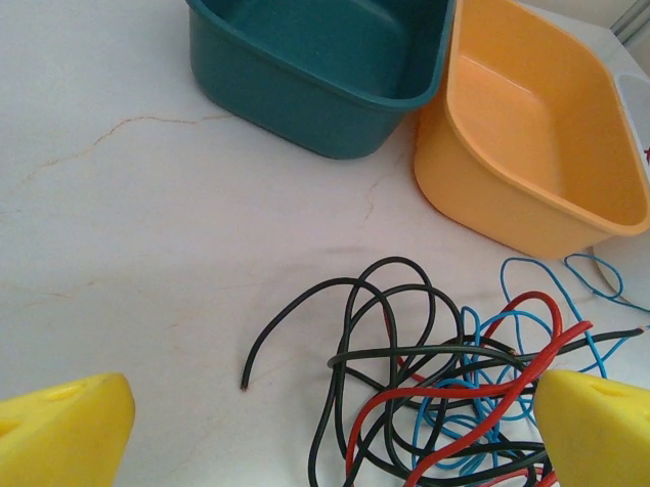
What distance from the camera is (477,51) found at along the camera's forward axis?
1.302 feet

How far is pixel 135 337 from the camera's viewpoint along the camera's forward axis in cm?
17.9

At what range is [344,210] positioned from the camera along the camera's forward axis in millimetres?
258

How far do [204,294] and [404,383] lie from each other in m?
0.11

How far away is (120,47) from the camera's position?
0.853 ft

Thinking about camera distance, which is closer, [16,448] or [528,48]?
[16,448]

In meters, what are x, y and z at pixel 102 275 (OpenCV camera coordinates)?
(-0.104, 0.015, 0.188)

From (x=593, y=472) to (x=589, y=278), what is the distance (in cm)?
28.2

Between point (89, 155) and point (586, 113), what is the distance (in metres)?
0.40

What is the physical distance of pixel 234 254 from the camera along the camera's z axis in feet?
0.71

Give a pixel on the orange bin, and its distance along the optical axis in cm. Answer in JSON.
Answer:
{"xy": [530, 151], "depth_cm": 36.6}

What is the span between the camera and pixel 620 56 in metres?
0.60

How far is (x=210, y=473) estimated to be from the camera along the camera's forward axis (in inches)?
6.46

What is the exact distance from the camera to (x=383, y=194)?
27.7 centimetres

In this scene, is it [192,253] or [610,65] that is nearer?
[192,253]

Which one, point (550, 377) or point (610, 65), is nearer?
point (550, 377)

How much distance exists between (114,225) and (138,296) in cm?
4.0

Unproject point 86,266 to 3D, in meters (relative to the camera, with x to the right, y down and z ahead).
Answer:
(-0.111, 0.011, 0.187)
